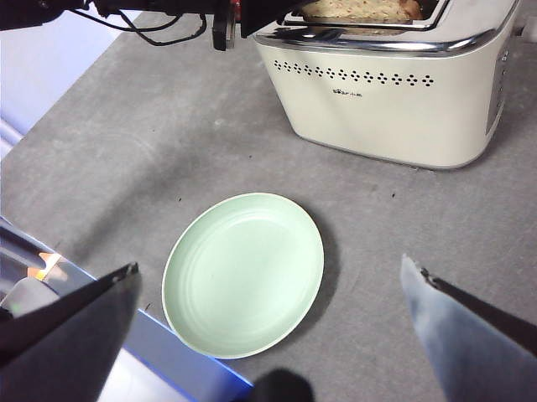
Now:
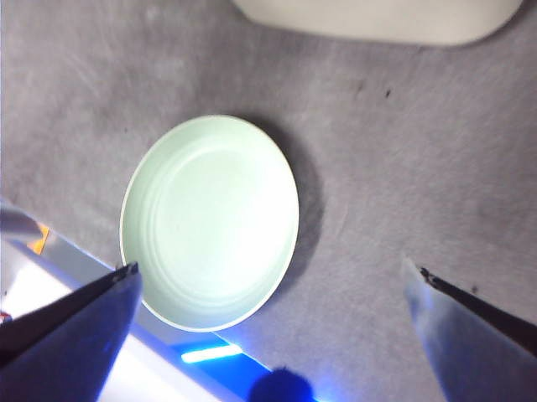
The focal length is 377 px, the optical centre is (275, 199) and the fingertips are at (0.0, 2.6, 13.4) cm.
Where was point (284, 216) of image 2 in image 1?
[309, 270]
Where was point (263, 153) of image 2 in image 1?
[296, 222]
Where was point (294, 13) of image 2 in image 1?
[330, 135]
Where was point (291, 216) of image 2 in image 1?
[316, 270]
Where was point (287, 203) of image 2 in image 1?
[313, 261]
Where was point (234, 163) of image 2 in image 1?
[270, 230]
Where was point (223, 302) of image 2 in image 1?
[245, 339]
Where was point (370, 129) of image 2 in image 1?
[379, 217]
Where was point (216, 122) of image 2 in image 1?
[262, 198]
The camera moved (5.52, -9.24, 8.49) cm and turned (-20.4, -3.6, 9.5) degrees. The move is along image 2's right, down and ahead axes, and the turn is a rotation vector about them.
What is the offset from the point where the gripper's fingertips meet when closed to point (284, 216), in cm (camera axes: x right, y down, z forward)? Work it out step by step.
Same point in image 1: (309, 270)
Lens distortion: small
With the camera's turn undone = (309, 270) rotated by (20.4, 3.6, -9.5) degrees = (333, 126)
Shift in y = 126 - 216 = -90 px
Pixels from centre = 126 - 199 = -73 px
Depth = (focal length * move down - pixels from centre * move ahead) / shift = (377 * (-9.24) - (-73) * 8.49) / (-90) = (-3483.48 - (-619.77)) / (-90) = -2863.71 / (-90) = 31.8 cm
Right of the camera = (x - centre x) * depth / focal length = (284 - 275) * 31.8 / 377 = 0.8 cm
Down from the camera = (y - centre y) * depth / focal length = (216 - 199) * 31.8 / 377 = 1.4 cm
From the fingertips = (right, down, depth) - fingertips = (0.8, 1.4, 31.8) - (0.0, 2.6, 13.4) = (0.8, -1.2, 18.4) cm
If I closed now, would that point be between the fingertips? no
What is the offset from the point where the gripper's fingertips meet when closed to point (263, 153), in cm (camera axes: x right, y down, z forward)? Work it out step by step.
Same point in image 1: (296, 222)
Lens distortion: small
With the camera's turn undone = (296, 222) rotated by (20.4, 3.6, -9.5) degrees = (314, 79)
Shift in y = 79 - 153 = -74 px
Pixels from centre = 79 - 199 = -120 px
Depth = (focal length * move down - pixels from centre * move ahead) / shift = (377 * (-9.24) - (-120) * 8.49) / (-74) = (-3483.48 - (-1018.8)) / (-74) = -2464.68 / (-74) = 33.3 cm
Right of the camera = (x - centre x) * depth / focal length = (263 - 275) * 33.3 / 377 = -1.1 cm
Down from the camera = (y - centre y) * depth / focal length = (153 - 199) * 33.3 / 377 = -4.1 cm
From the fingertips = (right, down, depth) - fingertips = (-1.1, -4.1, 33.3) - (0.0, 2.6, 13.4) = (-1.1, -6.7, 19.9) cm
If I closed now, would that point be between the fingertips? no
